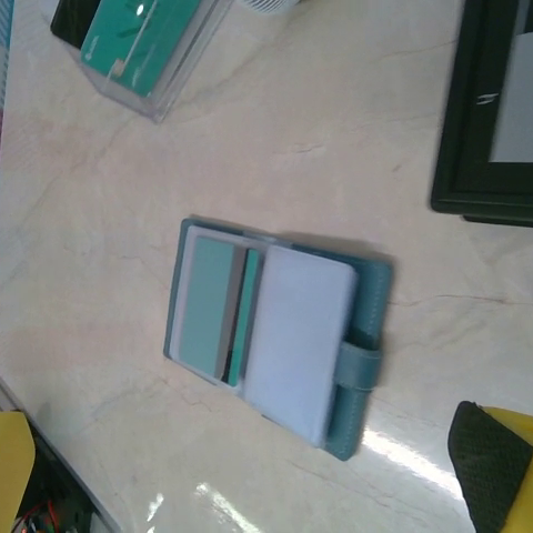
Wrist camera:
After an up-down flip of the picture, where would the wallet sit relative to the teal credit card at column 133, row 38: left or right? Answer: right
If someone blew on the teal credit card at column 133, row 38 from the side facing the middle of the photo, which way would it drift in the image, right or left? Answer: left
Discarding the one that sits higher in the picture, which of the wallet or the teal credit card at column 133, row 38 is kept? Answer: the wallet
